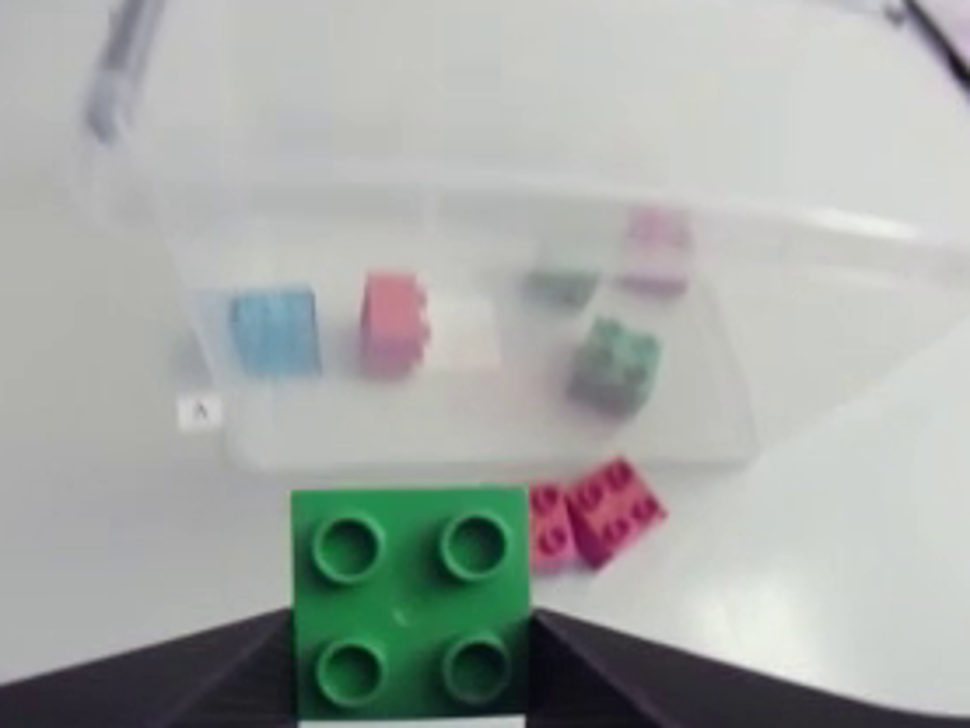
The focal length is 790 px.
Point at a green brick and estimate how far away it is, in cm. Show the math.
Pixel: (411, 586)
Endpoints: (297, 606), (528, 601)
Apparent size = sqrt((528 - 297)^2 + (606 - 601)^2) = 231 px
Real size ≈ 3.0 cm
Distance = focal length * real size / apparent size = 790 * 3.0 / 231 = 10.3 cm
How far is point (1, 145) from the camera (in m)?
0.37
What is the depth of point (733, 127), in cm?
34.0
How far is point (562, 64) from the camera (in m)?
0.31
